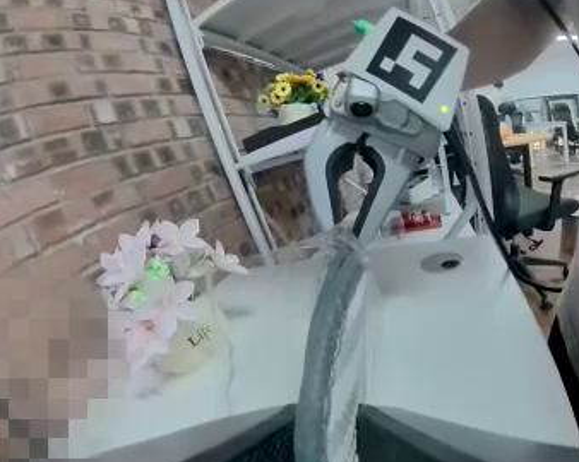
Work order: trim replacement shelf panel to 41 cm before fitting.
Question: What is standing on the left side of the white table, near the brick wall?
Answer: Pale pink flowers in a pot

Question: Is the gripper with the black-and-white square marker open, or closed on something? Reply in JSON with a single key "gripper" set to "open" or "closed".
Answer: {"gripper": "closed"}

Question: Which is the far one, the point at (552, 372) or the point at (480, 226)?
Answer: The point at (480, 226)

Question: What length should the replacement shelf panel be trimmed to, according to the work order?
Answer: 41 cm

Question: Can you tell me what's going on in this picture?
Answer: A gripper with a black-and-white marker holds the end of a long grey item in clear plastic above a white table, with flowers, a brick wall, shelves and an office chair around it.

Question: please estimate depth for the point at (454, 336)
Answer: About 21.1 cm

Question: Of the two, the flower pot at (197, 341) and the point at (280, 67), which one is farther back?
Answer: The point at (280, 67)

